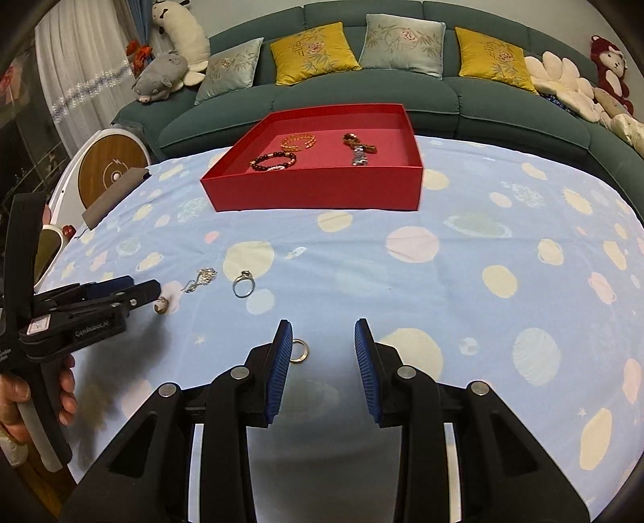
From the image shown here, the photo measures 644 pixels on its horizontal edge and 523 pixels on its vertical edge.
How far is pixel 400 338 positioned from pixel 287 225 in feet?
0.508

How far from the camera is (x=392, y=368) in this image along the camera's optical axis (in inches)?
3.27

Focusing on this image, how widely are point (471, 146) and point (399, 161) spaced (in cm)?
14.5

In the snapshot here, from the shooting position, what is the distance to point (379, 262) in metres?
0.199

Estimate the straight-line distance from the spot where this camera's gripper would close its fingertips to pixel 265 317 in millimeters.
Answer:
69

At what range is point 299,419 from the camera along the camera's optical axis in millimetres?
129

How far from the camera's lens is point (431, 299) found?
0.168 m

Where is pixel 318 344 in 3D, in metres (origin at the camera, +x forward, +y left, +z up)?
(0.161, 0.002, -0.056)

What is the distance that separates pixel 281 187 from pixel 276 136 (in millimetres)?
247

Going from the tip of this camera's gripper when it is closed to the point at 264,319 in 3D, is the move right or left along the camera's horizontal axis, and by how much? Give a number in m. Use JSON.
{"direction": "left", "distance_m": 0.045}

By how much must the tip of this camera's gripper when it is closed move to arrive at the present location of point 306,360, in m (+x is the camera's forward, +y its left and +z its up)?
(0.026, 0.012, -0.029)

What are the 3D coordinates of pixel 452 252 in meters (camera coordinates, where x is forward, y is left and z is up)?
(0.192, -0.111, 0.007)

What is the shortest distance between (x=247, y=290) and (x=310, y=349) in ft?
0.253

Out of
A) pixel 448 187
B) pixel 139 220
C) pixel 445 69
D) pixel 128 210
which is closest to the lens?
pixel 448 187

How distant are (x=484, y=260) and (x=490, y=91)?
940 millimetres

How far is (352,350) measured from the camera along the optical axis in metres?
0.155

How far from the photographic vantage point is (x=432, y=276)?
181mm

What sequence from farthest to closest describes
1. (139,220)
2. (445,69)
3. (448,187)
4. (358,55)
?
(358,55), (445,69), (139,220), (448,187)

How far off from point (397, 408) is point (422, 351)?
0.090m

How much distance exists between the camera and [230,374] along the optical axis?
2.96 inches

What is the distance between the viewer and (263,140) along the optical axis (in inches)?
15.05

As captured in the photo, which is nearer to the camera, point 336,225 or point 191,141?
point 336,225

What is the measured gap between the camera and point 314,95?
30.62 inches

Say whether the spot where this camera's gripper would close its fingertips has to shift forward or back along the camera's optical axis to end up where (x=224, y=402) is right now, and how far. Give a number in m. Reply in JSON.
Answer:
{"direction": "back", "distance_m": 0.067}

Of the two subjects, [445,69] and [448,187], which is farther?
[445,69]

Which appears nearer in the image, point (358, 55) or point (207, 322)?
point (207, 322)

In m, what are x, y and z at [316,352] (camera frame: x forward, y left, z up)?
(0.158, 0.004, -0.061)
